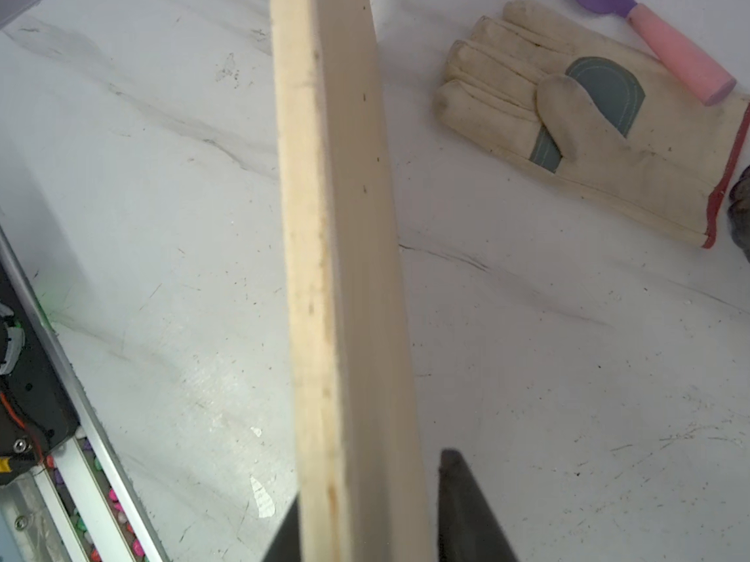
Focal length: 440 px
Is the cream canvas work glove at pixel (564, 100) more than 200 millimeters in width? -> no
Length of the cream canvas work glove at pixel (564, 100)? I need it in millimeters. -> 247 millimeters
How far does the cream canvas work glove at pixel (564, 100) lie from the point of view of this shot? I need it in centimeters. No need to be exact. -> 36 centimeters
